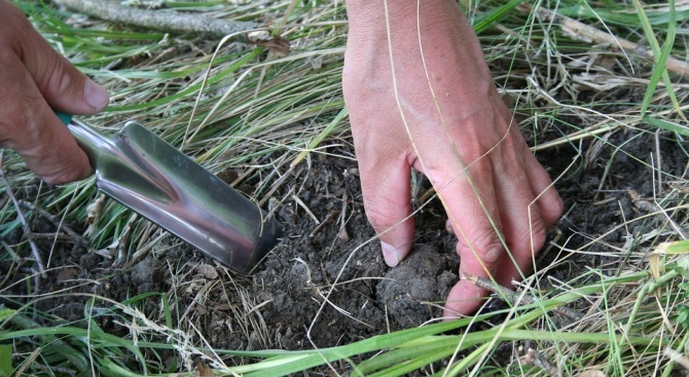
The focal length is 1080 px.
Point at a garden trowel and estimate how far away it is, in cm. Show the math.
Location: (177, 193)
Edge pixels: (58, 115), (267, 251)
Apparent size = √((267 − 58)² + (251 − 115)²) = 249 px
True size ≈ 14.5 cm
Distance from the camera = focal length × true size / apparent size = 1080 × 14.5 / 249 = 62.9 cm
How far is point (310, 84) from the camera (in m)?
0.710
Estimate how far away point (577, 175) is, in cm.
65.7
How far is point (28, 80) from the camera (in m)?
0.576
